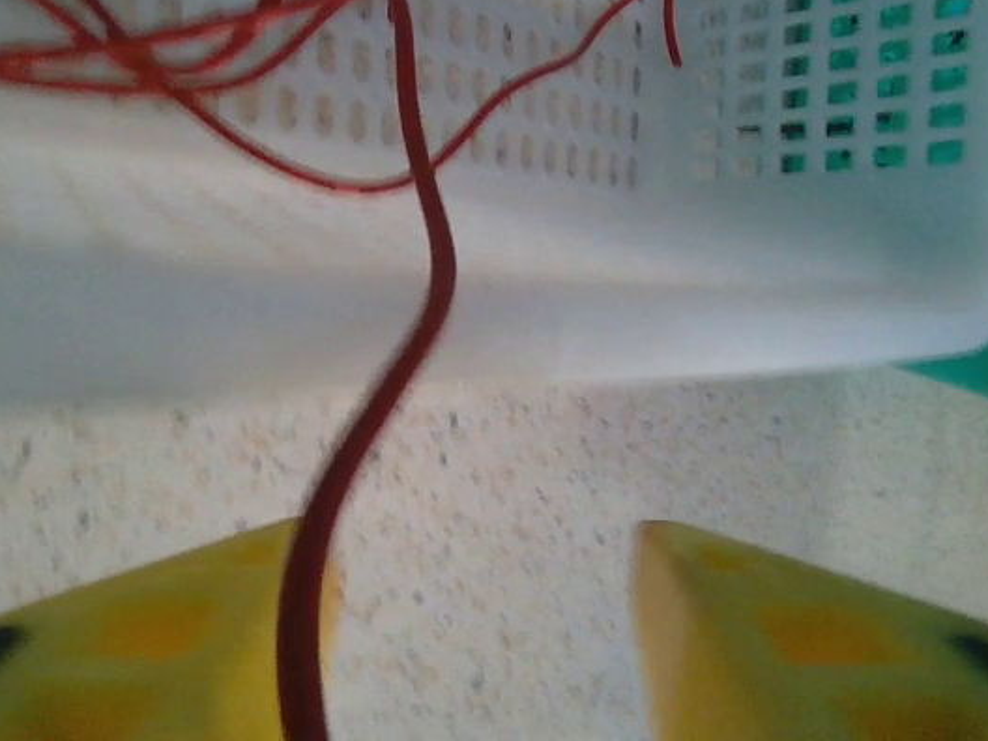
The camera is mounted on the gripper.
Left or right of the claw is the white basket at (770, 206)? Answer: right
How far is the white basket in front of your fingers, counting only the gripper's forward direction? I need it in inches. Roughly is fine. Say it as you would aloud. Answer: six inches
